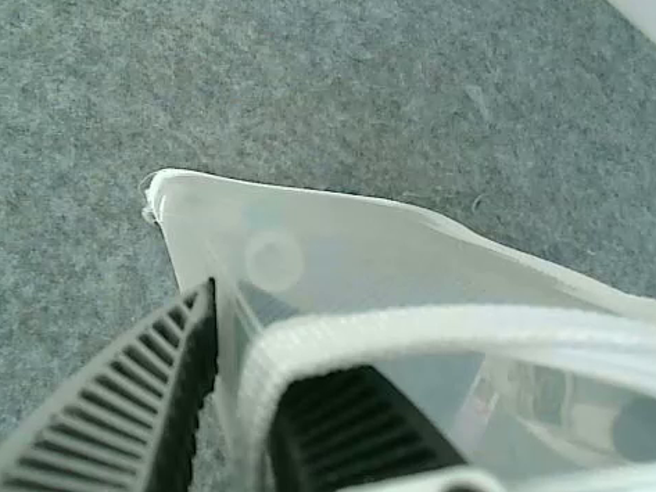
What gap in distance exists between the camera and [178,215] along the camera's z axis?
286 mm

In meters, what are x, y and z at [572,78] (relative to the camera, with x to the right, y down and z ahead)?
(0.158, -0.109, 0.417)

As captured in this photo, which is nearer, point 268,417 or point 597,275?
point 268,417

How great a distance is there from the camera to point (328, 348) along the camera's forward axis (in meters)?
0.11

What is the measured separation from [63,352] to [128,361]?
0.17 m

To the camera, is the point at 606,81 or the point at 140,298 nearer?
the point at 140,298

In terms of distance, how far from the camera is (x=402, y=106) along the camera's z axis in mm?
362

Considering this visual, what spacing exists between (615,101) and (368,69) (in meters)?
0.18

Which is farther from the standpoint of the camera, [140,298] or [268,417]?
[140,298]

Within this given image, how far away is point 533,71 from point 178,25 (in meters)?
0.23

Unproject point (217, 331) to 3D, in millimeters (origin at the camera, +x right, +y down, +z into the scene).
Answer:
(-26, 20, 144)

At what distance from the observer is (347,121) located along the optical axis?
0.35 meters

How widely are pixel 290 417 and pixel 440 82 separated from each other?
1.010ft

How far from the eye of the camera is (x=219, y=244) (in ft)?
0.88

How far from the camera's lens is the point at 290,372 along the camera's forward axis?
107 mm

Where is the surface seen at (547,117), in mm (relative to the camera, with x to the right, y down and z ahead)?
(137, -81, 402)

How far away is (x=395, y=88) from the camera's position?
36.3cm

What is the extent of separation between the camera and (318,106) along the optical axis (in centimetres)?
34.0

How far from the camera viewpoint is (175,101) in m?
0.31

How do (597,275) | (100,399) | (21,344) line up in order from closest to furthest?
1. (100,399)
2. (21,344)
3. (597,275)

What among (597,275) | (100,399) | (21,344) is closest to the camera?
(100,399)

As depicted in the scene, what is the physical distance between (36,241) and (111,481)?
0.21 metres

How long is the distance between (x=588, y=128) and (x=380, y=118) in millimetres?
149
